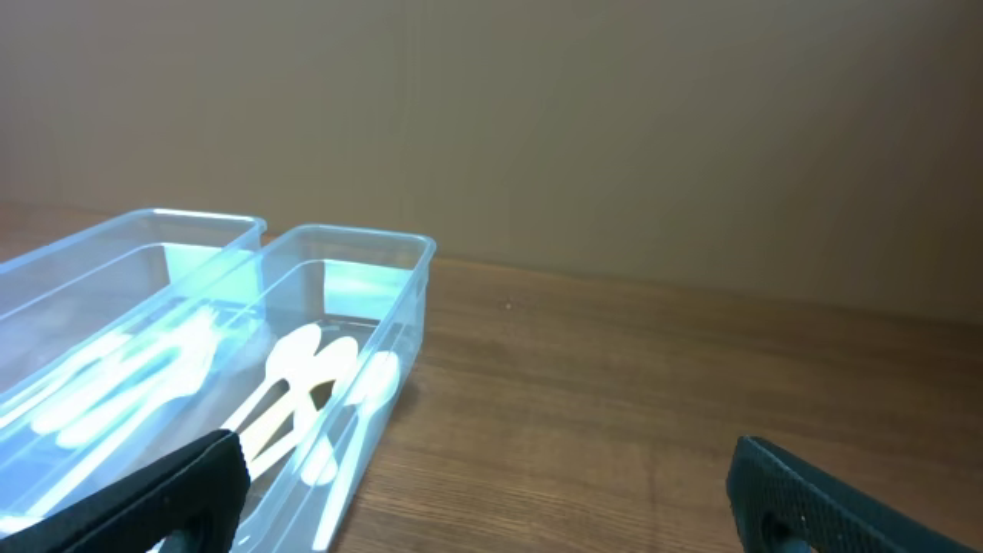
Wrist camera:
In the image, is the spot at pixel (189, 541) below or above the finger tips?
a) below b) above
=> a) below
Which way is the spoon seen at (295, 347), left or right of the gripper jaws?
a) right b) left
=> b) left
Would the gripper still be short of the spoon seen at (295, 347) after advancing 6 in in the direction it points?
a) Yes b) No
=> a) Yes
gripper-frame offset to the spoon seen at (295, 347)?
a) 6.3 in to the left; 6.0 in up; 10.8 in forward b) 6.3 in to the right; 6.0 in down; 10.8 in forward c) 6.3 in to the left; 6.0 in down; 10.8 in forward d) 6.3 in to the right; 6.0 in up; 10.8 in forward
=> c) 6.3 in to the left; 6.0 in down; 10.8 in forward
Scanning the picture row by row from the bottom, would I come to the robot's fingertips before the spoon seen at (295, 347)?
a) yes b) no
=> a) yes
